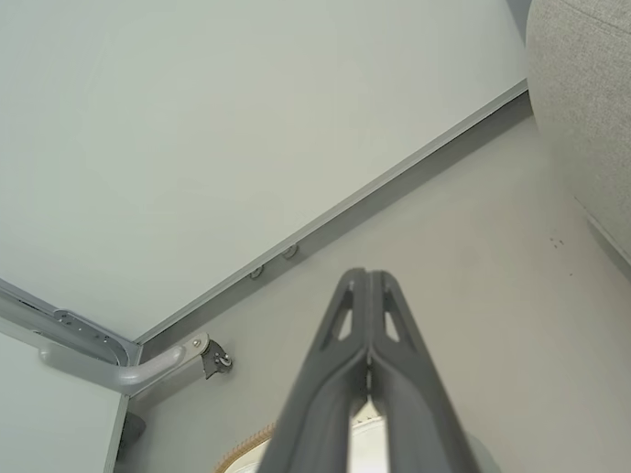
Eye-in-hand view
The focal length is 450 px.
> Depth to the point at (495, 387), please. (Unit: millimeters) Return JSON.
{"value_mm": 509}
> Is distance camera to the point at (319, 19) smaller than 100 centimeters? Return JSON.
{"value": true}
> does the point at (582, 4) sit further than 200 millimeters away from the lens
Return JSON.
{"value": true}
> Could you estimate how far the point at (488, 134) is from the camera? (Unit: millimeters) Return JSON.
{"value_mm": 772}
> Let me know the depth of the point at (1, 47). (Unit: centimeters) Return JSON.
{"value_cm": 59.3}
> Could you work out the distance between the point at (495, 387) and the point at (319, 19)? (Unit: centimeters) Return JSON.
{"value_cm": 51.9}
